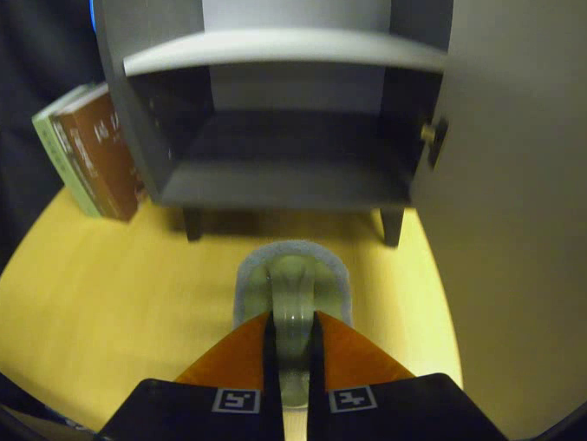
Estimate the distance between the camera and the grey cabinet at pixel x=140, y=49.
~22.1 centimetres
Estimate the distance between the camera and pixel x=270, y=200.
~32.4 centimetres
Estimate the distance between the camera and the small brass knob at pixel x=428, y=133.
~24.9 centimetres
Estimate the distance between the camera and the yellow wooden table at pixel x=105, y=318.
~32.0 centimetres
Estimate the distance between the camera and pixel x=353, y=50.
~19.6 centimetres
Estimate the distance between the camera and pixel x=294, y=3.
~34.6 centimetres
What's the camera depth reading for pixel x=424, y=115?
~27.0 centimetres
Looking at this photo, what's the depth of pixel x=415, y=105?
~29.5 centimetres
